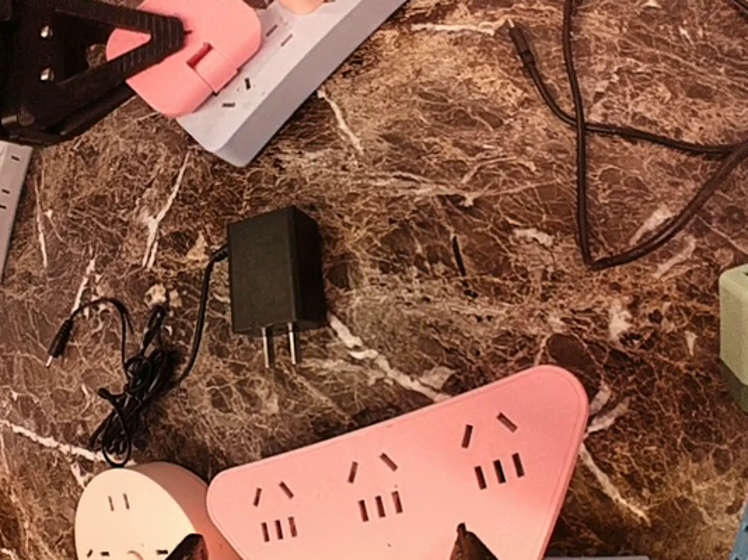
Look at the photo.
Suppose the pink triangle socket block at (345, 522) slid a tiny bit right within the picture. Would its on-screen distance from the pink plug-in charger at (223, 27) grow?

yes

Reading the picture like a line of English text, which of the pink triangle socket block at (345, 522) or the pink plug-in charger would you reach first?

the pink plug-in charger

